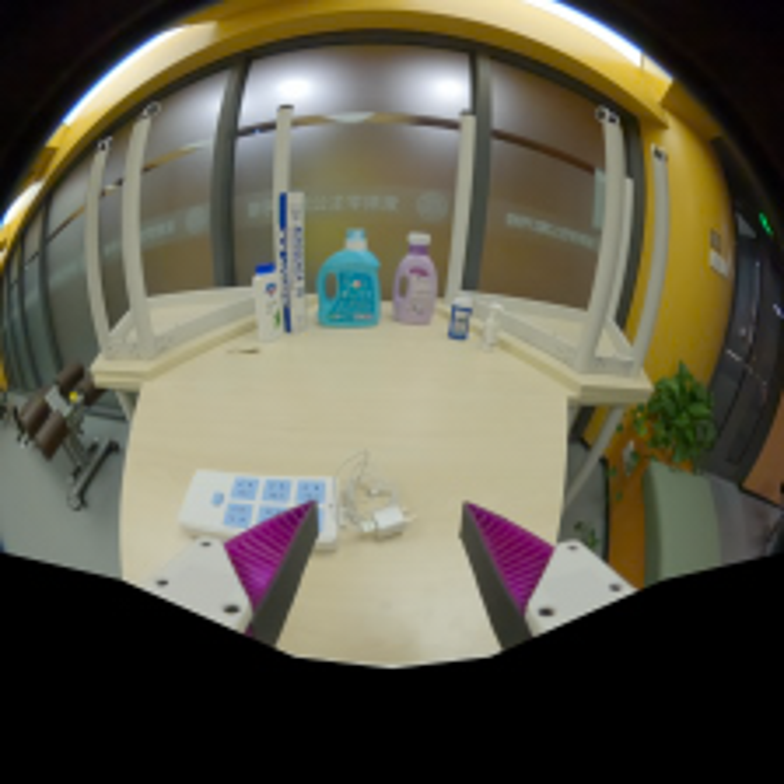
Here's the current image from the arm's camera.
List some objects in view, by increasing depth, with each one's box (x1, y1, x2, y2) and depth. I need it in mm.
- white power strip: [178, 469, 336, 550]; 307 mm
- white charger with cable: [336, 452, 413, 539]; 393 mm
- small white bottle: [252, 262, 284, 343]; 681 mm
- blue and white box: [276, 192, 308, 332]; 717 mm
- small white bottle: [483, 301, 504, 350]; 760 mm
- small blue bottle: [448, 294, 472, 340]; 787 mm
- blue detergent bottle: [318, 228, 382, 329]; 836 mm
- purple detergent bottle: [396, 234, 438, 326]; 874 mm

